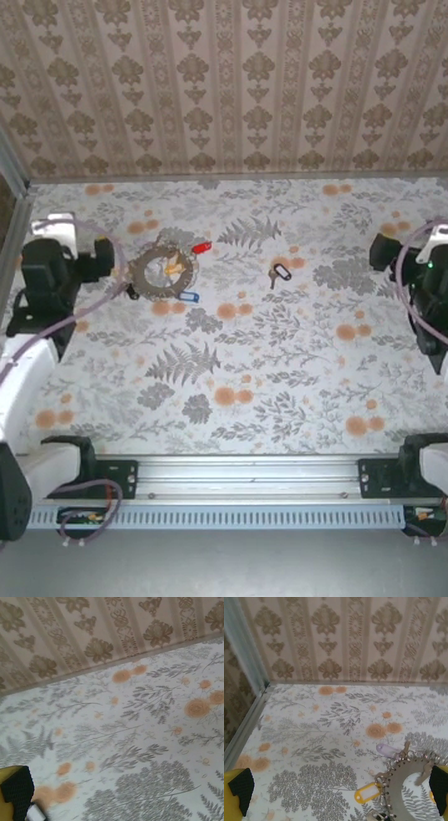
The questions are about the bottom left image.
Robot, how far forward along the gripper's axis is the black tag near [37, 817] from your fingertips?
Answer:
152mm
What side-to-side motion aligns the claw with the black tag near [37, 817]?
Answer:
left by 152mm
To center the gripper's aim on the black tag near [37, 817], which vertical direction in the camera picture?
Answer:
down
